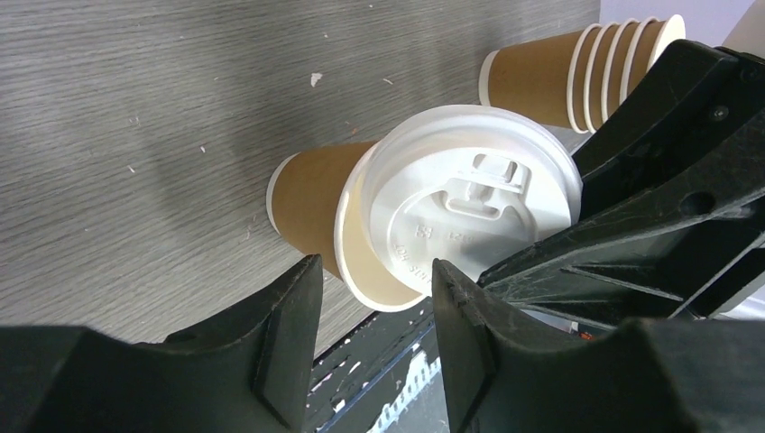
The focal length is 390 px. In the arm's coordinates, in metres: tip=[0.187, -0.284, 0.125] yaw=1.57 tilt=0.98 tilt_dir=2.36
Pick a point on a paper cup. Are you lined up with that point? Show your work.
Paper cup: pixel (524, 69)
Spot straight below the gripper: (345, 255)
Offset right in the picture ≈ 0.239 m
Offset up in the picture ≈ 0.097 m
Picture right, in the arm's axes = (cos(yaw), sin(yaw)) = (cos(1.57), sin(1.57)) = (0.001, 1.000)
Picture up, in the arm's axes = (-sin(yaw), cos(yaw)) = (-1.000, 0.001)
Move = offset right * picture right + offset up * picture up = 0.239 * (0.001, 1.000) + 0.097 * (-1.000, 0.001) = (-0.097, 0.239) m
Target = tip + move = (0.187, -0.284) + (-0.097, 0.239) = (0.090, -0.045) m
Distance to move = sqrt((-0.097)^2 + 0.239^2) = 0.258 m
Lined up (within 0.02 m)? 0.258 >= 0.02, so no
